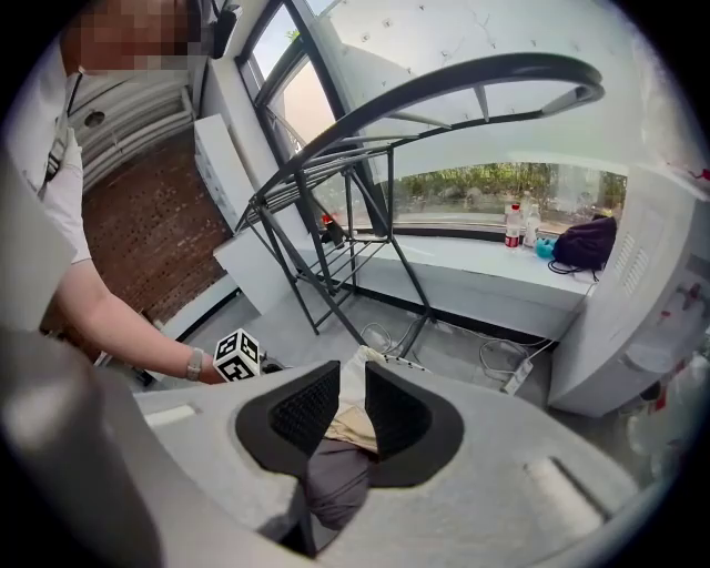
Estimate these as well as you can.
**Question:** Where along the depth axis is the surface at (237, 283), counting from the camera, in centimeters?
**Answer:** 141.7 cm from the camera.

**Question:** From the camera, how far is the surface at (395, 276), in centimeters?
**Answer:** Around 91.3 cm.

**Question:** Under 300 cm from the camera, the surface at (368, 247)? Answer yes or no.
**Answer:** Yes

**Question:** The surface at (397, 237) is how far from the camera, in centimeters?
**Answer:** Close to 104.7 cm.

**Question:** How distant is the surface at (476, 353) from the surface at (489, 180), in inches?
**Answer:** 33.0 in

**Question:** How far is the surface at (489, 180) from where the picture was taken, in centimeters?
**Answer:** Depth: 59.6 cm.

